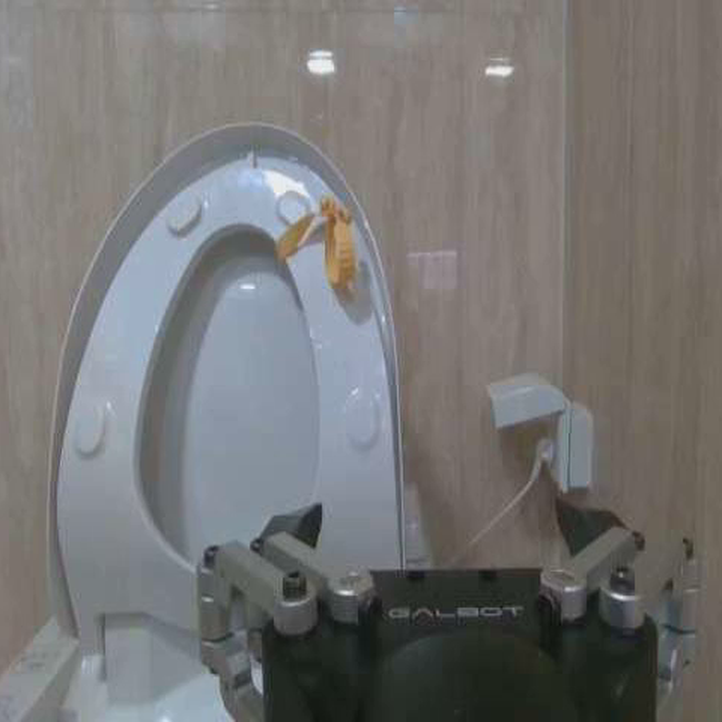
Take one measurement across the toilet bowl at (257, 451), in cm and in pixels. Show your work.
Real size ≈ 38.7 cm
Edges: (56, 402), (401, 487)
Apparent size = √((401 − 56)² + (487 − 402)²) = 355 px
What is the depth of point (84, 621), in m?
0.55
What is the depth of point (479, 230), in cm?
87.7
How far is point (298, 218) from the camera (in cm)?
57.0
